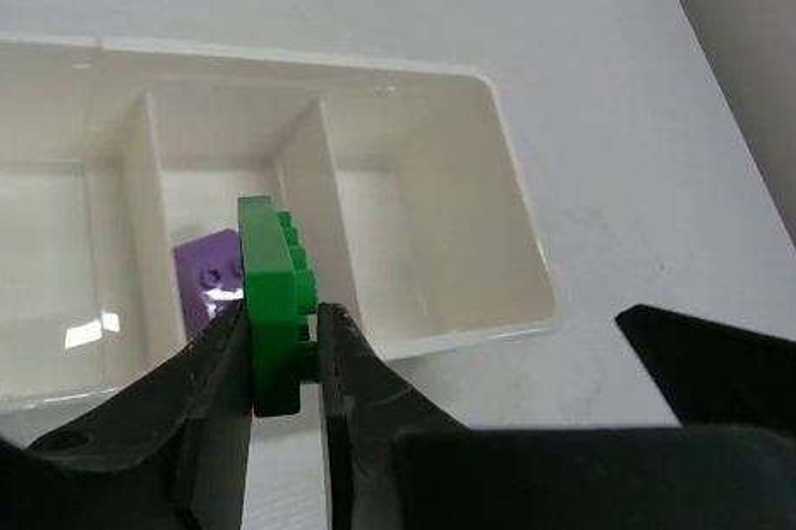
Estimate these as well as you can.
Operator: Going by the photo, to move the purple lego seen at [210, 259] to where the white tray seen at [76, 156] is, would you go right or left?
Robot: Left.
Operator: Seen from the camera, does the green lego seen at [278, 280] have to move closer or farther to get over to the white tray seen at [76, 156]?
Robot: Farther.
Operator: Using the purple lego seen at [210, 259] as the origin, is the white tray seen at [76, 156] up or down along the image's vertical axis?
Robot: Up.
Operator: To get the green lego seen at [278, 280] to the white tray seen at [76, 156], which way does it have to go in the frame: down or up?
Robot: Up.
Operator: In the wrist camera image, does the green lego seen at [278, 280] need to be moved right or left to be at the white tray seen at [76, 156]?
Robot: Left.
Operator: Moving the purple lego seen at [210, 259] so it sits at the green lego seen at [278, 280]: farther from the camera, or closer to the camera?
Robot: Closer.
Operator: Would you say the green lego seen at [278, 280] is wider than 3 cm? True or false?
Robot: False.
